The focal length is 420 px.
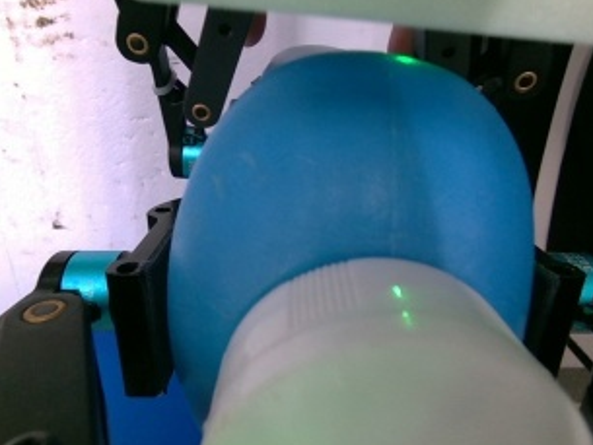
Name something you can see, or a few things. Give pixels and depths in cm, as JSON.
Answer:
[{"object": "white cap", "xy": [389, 368], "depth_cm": 5.3}]

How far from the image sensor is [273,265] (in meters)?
0.078

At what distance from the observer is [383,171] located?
78 mm

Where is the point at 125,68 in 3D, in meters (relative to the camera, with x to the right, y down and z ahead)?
(-0.110, -0.099, 0.268)

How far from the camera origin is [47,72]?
0.264 meters

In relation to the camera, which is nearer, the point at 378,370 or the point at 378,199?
the point at 378,370

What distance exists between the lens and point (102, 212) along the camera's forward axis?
29.7cm

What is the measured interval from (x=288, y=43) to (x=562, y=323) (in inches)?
9.12

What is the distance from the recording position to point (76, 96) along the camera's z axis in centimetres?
27.1

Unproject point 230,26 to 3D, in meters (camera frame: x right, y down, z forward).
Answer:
(-0.020, -0.060, 0.128)

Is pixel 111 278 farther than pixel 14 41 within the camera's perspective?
No

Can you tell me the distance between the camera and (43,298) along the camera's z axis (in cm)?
8.4

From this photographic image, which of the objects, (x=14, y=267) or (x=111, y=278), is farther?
(x=14, y=267)

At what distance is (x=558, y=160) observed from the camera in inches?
13.33

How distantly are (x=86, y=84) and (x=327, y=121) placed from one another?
247mm

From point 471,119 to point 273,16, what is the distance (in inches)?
8.50

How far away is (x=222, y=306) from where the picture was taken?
0.081 m

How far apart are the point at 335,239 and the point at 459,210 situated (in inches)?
0.97
